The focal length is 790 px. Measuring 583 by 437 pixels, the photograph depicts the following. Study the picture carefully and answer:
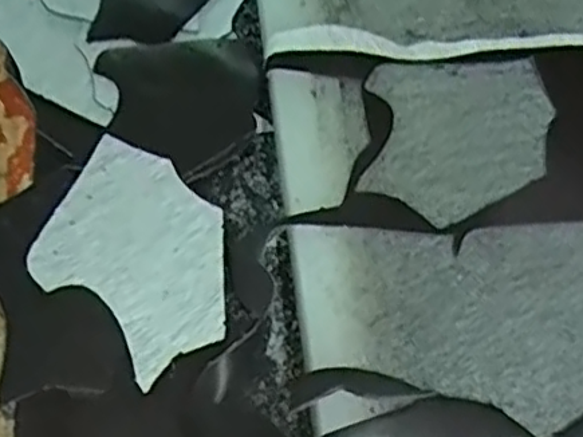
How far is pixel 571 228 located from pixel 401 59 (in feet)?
0.458

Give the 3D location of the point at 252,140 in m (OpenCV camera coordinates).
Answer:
(-0.023, -0.047, 0.474)

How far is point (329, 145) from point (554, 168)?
0.413ft

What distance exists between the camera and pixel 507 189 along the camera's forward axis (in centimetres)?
43.3

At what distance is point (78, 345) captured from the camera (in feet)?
1.295

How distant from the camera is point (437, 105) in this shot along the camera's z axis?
0.455 m

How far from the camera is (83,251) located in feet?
1.355

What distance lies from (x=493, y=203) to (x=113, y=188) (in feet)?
0.685

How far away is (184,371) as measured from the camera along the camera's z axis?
1.316 feet

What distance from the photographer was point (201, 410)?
1.283ft

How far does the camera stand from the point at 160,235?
43.4 centimetres

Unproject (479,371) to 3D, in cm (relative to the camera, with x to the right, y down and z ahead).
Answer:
(8.9, 7.3, 37.4)

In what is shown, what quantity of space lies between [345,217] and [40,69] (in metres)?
0.188

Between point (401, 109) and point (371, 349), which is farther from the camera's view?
point (401, 109)

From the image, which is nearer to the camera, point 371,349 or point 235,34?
point 371,349

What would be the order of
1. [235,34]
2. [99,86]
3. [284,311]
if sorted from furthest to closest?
[235,34] > [99,86] > [284,311]

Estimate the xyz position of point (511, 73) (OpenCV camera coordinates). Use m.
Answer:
(0.130, -0.086, 0.468)

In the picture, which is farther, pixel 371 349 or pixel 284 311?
pixel 284 311

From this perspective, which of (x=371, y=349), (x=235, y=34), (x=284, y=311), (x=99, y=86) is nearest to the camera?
(x=371, y=349)

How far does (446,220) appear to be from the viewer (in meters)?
0.417

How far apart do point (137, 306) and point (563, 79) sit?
279mm

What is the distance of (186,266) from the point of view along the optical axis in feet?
1.398

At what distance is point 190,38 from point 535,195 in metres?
0.239
